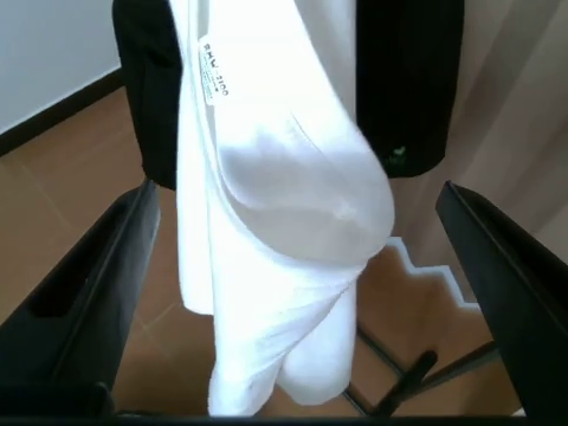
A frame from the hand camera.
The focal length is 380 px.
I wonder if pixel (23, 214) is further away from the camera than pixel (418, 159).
yes

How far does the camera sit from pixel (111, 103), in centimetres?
181.7

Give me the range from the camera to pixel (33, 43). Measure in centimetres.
145.0

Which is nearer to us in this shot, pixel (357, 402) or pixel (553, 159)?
pixel (553, 159)

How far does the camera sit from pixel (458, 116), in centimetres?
87.9

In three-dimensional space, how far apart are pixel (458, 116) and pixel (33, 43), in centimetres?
154.7

